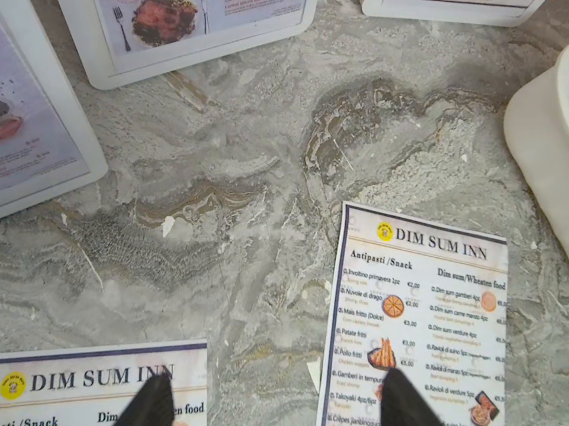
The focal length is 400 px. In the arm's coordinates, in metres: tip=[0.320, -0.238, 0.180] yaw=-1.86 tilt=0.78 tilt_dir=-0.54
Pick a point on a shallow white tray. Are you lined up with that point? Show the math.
Shallow white tray: pixel (534, 168)
Where the gripper would land, going straight down: (212, 325)
Offset right in the picture: about 0.238 m
Offset up in the picture: about 0.103 m
Picture right, in the arm's axes = (cos(yaw), sin(yaw)) = (cos(-1.86), sin(-1.86)) = (-0.285, -0.958)
Picture up, in the arm's axes = (-sin(yaw), cos(yaw)) = (0.958, -0.285)
Move = offset right * picture right + offset up * picture up = 0.238 * (-0.285, -0.958) + 0.103 * (0.958, -0.285) = (0.031, -0.257) m
Goal = tip + move = (0.320, -0.238) + (0.031, -0.257) = (0.351, -0.495) m
Length of the move = sqrt(0.031^2 + (-0.257)^2) = 0.259 m
Lined up (within 0.02 m)? 0.259 >= 0.02, so no
